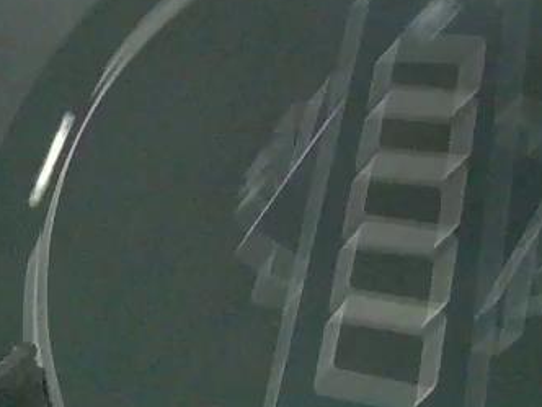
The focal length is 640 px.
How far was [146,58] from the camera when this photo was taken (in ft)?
1.248

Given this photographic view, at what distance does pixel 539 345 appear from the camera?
0.261 m

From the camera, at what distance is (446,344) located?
0.893 feet

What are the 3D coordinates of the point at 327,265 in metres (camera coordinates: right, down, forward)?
(0.027, 0.029, 0.301)

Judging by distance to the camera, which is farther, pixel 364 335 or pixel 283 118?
pixel 283 118

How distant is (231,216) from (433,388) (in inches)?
4.98

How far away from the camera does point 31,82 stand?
1.319 feet

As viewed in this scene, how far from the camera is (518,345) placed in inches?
10.36

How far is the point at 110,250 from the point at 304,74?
0.138m

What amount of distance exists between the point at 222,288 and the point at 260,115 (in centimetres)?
9.4

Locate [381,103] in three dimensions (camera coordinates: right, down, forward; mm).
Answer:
(57, -51, 323)

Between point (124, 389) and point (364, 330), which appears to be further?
point (124, 389)

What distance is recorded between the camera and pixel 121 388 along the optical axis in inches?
12.18

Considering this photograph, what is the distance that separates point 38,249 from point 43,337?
0.048 m

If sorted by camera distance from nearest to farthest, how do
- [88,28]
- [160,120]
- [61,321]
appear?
[61,321] < [160,120] < [88,28]

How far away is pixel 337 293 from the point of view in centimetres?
29.4

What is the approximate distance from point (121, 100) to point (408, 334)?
8.25 inches

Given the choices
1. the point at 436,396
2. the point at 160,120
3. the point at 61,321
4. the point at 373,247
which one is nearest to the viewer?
the point at 436,396

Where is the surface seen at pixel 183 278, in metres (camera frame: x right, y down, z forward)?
(-0.042, 0.036, 0.321)

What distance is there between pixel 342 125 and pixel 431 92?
4.9 cm

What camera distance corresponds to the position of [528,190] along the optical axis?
0.285m

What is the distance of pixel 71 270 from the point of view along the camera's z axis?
34.1cm

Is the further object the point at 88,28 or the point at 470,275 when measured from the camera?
the point at 88,28
